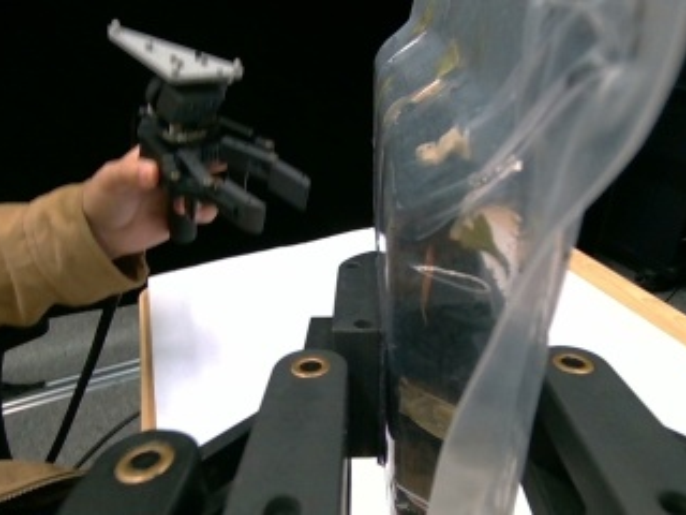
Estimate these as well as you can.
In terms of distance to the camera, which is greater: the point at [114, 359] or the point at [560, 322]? The point at [114, 359]
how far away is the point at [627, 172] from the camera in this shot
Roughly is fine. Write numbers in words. One hundred fifty-three centimetres
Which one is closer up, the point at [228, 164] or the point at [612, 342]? The point at [228, 164]
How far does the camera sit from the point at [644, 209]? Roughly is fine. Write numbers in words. One hundred fifty-three centimetres
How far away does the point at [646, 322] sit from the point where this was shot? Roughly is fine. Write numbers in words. Forty-nine centimetres
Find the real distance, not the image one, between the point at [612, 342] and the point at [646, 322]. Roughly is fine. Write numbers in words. Six centimetres
